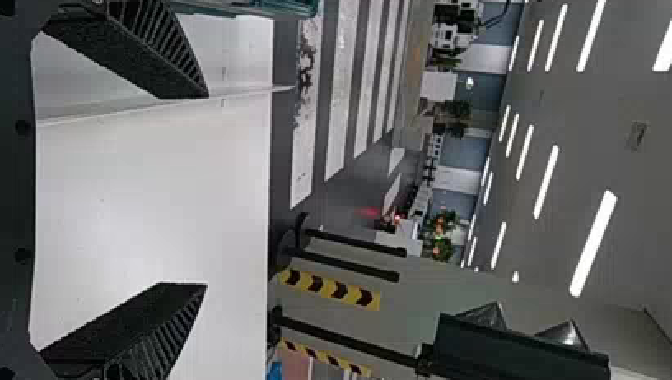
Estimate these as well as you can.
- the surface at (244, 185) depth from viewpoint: 60 cm
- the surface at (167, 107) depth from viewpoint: 41 cm
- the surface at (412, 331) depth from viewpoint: 248 cm
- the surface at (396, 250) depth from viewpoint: 283 cm
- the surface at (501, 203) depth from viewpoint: 936 cm
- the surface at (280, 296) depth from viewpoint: 278 cm
